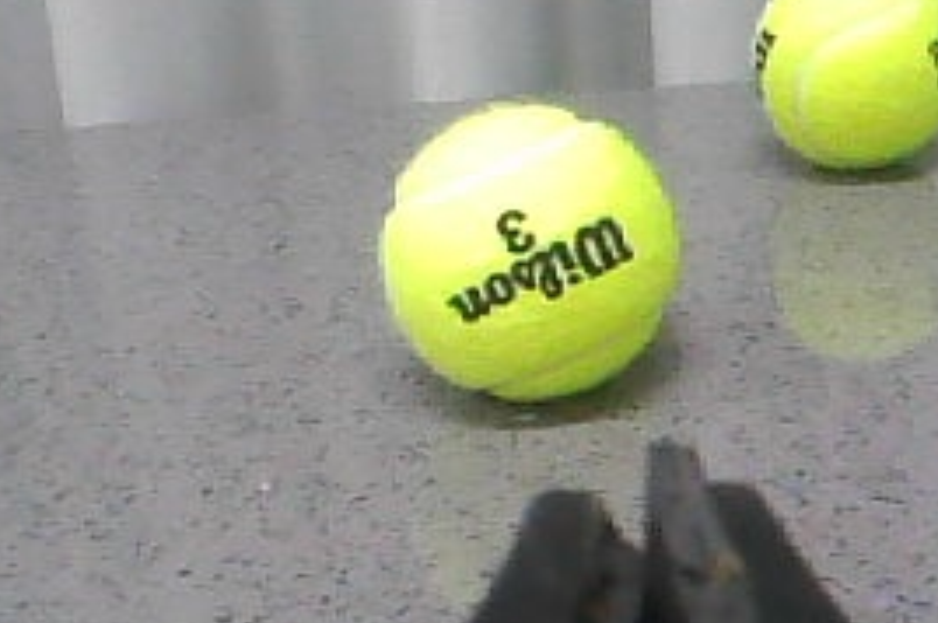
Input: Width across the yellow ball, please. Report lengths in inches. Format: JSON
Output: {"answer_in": 2.6}
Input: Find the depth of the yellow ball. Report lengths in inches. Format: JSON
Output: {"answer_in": 14.5}
